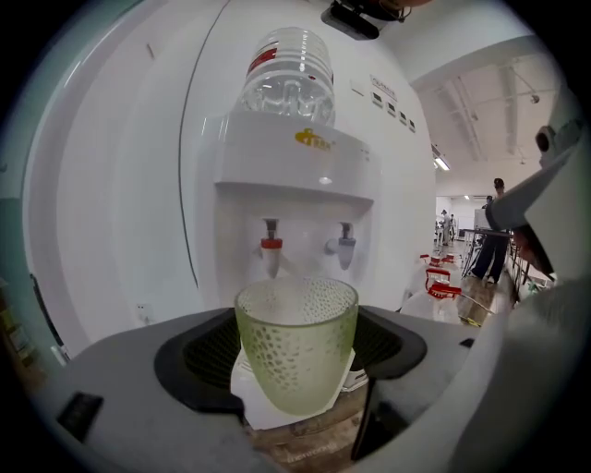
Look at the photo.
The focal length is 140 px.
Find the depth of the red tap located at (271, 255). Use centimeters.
Around 15.7 centimeters.
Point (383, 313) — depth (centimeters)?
Around 7.1 centimeters.
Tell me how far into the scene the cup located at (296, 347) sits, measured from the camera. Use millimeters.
Around 58 millimeters.
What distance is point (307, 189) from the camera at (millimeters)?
Around 183 millimeters.
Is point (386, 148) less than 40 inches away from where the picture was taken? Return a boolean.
True
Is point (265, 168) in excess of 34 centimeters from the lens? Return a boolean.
False
